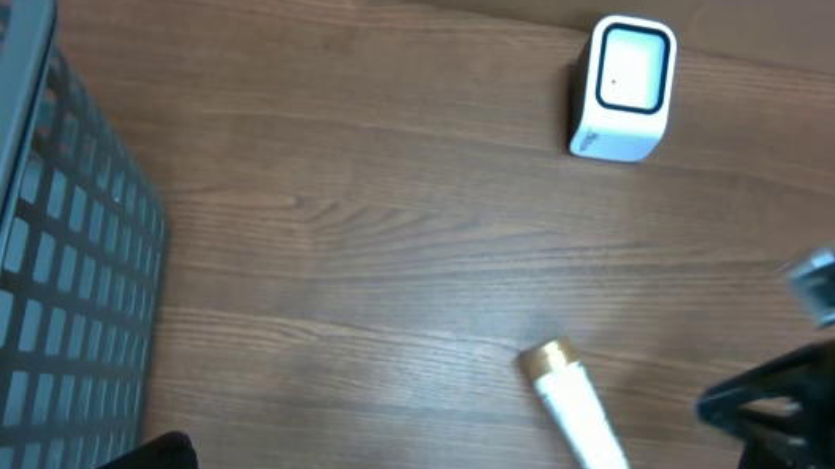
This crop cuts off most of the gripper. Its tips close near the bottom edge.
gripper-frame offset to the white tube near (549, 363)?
Right by 0.083 m, down by 0.209 m and forward by 0.327 m.

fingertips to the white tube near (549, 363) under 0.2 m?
Nope.

